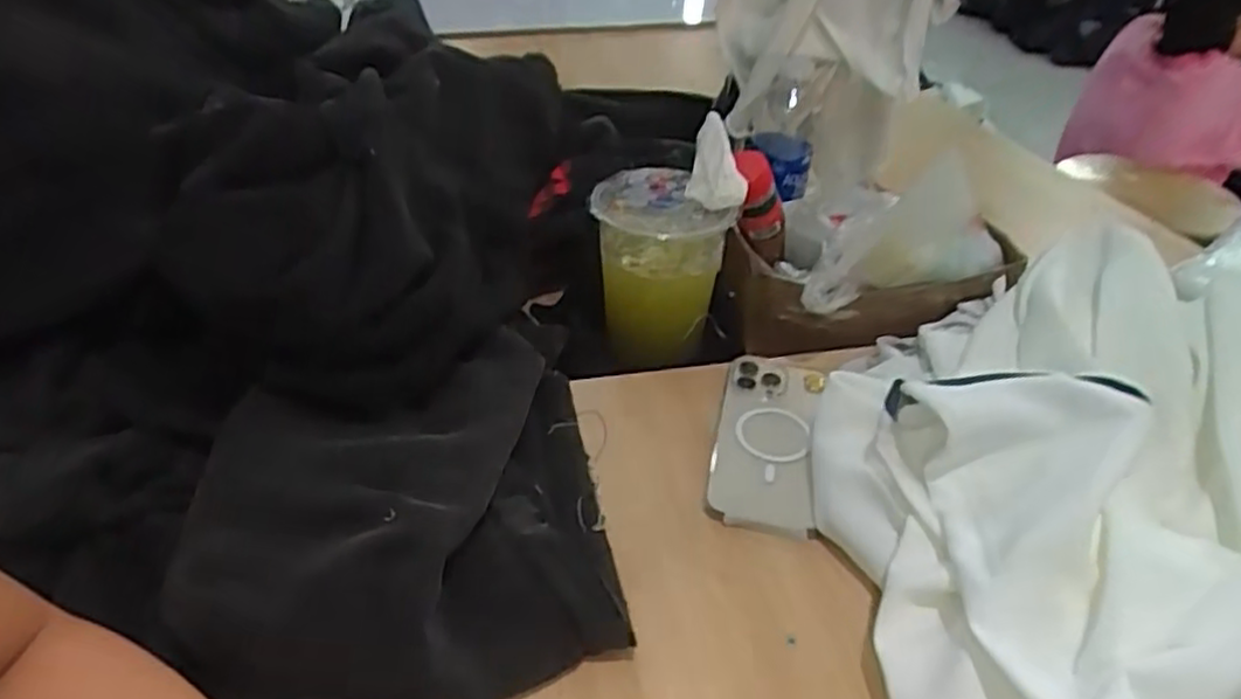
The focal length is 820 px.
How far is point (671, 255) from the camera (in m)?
0.656
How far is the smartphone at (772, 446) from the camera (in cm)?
57.9
